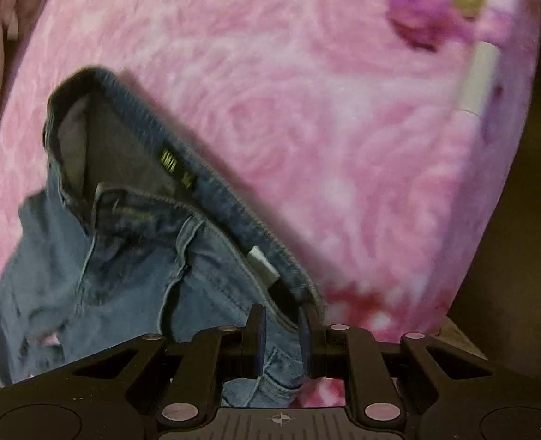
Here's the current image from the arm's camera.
**Find the distance between the point at (453, 3) and the camera. Report lengths in cm.**
17.6 centimetres

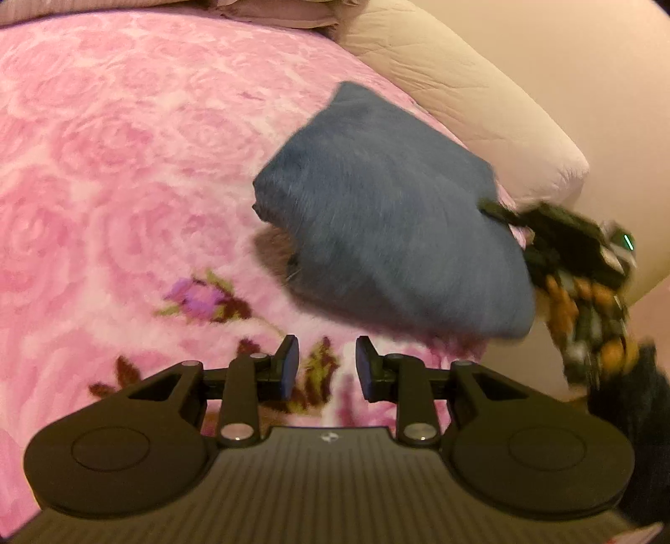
**Find the distance between the point at (225, 341) and the camera. Report lengths in cm.**
17.1 centimetres

